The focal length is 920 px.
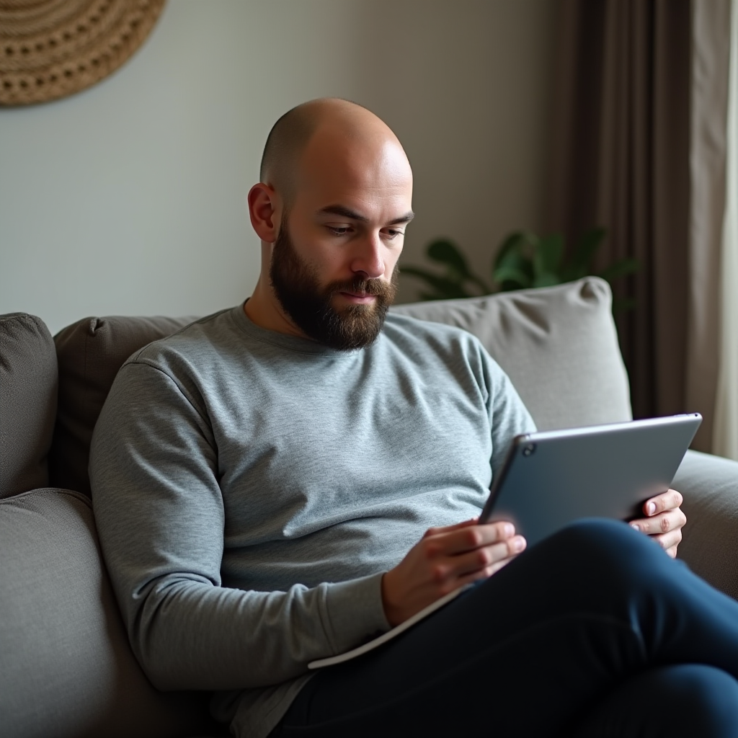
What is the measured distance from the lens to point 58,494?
122cm

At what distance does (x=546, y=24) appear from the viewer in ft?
8.89

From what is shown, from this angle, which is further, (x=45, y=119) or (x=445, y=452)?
(x=45, y=119)

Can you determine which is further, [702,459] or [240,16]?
[240,16]

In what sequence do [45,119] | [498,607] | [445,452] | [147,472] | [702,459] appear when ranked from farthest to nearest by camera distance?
[45,119] > [702,459] > [445,452] > [147,472] > [498,607]

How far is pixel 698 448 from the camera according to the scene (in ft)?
7.68

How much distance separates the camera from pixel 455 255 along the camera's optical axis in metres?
2.39

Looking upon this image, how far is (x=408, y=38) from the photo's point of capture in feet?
8.19

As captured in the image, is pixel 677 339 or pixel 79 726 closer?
pixel 79 726

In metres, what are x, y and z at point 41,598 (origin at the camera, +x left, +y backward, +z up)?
(0.38, -1.05, -0.26)

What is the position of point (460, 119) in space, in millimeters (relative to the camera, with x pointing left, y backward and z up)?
(-263, -2619, 712)

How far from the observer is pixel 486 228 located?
2742 mm

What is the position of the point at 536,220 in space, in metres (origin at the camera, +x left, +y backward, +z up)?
(-0.51, -2.81, 0.45)

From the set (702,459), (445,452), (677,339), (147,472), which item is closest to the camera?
(147,472)

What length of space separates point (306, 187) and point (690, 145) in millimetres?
1331

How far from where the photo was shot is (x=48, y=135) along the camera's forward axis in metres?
2.02

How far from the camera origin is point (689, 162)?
7.56ft

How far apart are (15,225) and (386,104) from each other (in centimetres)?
104

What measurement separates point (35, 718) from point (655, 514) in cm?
77

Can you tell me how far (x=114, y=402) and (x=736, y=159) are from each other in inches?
66.4

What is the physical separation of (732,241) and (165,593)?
5.69 ft

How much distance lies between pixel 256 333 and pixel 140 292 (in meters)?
0.90

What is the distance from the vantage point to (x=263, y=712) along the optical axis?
1.07 meters
